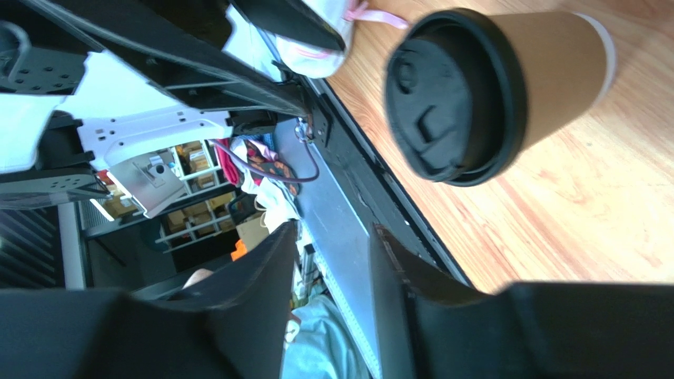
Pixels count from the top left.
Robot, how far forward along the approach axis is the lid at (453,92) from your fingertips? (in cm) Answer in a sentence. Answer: To be level with the lid at (453,92), the gripper must still advance 4.1 cm.
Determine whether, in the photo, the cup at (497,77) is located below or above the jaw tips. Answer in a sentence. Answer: The cup at (497,77) appears above the jaw tips in the photo.
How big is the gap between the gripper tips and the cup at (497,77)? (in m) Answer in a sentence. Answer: The cup at (497,77) is located 0.092 m from the end effector's fingertips.
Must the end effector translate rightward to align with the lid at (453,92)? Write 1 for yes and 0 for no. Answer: 1
